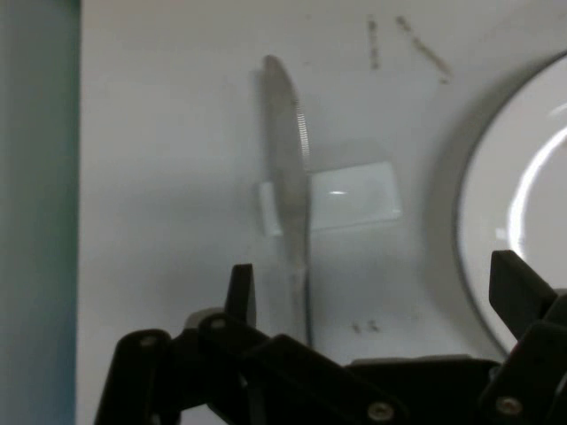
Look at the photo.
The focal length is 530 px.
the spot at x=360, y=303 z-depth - 0.30 m
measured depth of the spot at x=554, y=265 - 0.27 m
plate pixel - x=524, y=194
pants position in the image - no pants in this image
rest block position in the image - x=350, y=196
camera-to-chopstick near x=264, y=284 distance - no chopstick in view
